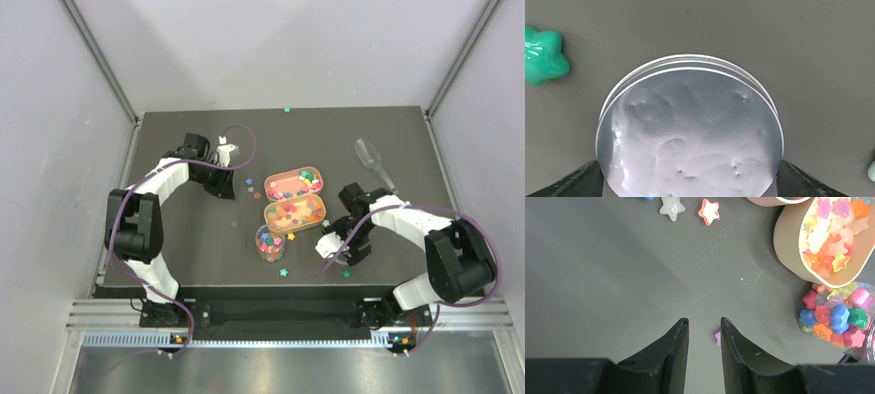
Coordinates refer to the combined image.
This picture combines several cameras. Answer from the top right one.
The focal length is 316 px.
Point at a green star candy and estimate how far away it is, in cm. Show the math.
Position in the image: (538, 53)
Opposite edges: (531, 84), (543, 30)
Size in the image = sqrt((543 - 531)^2 + (84 - 30)^2) = 55 px
True size: about 2.2 cm
Depth = focal length * true size / size in the image = 316 * 2.2 / 55 = 12.6 cm
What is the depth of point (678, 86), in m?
0.121
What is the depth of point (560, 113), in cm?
14.1
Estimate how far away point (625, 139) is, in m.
0.131
